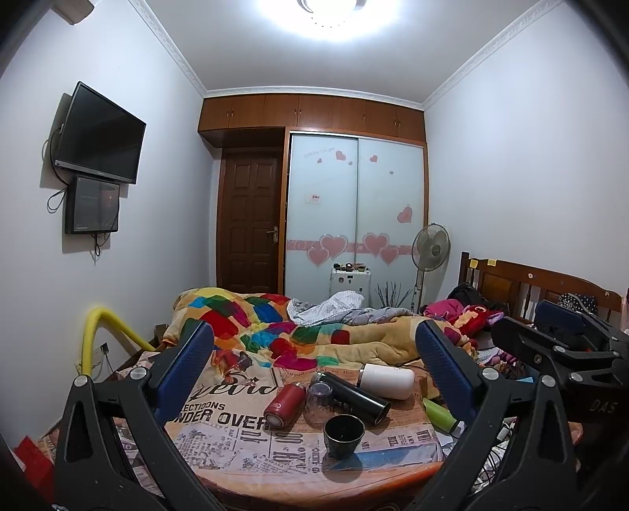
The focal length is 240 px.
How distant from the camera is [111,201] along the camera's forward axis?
1.01 metres

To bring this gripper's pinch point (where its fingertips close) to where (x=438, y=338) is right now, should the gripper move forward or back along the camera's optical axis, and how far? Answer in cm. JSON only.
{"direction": "back", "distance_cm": 4.2}

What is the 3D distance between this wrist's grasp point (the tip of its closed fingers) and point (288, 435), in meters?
0.45

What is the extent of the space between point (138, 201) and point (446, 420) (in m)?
2.05

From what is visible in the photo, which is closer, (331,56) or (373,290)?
(331,56)

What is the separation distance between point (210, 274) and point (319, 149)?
2106 millimetres

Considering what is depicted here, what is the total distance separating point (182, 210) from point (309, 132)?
1532mm

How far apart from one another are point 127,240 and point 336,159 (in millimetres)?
2053

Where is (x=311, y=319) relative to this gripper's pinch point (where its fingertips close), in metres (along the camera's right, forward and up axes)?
(-0.015, 1.102, -0.311)

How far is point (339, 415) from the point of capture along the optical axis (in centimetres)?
37.7

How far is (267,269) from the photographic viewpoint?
3043 millimetres

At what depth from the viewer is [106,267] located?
1.08m

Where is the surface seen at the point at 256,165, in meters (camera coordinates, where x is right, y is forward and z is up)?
(-0.751, 2.936, 1.144)

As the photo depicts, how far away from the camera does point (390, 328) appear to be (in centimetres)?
94.5

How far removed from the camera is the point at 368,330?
99.6 cm

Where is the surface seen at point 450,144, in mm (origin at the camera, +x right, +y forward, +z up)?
(1286, 1860, 1032)

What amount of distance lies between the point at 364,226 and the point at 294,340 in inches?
65.90

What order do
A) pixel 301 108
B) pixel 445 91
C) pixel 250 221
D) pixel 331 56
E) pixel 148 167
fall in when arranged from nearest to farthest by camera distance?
pixel 148 167, pixel 331 56, pixel 445 91, pixel 301 108, pixel 250 221

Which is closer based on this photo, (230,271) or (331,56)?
(331,56)

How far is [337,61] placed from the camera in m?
1.68

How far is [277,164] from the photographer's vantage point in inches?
115.52

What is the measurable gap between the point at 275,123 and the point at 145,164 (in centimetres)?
140.6

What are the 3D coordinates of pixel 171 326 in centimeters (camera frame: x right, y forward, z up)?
(-66.0, 93.8, -33.6)

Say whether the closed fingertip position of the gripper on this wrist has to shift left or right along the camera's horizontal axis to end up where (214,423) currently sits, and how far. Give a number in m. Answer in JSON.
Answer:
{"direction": "left", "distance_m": 0.227}

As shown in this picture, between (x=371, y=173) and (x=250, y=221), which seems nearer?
(x=371, y=173)

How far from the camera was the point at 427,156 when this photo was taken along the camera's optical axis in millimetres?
2365

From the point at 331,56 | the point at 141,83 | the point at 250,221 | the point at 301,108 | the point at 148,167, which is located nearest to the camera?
the point at 141,83
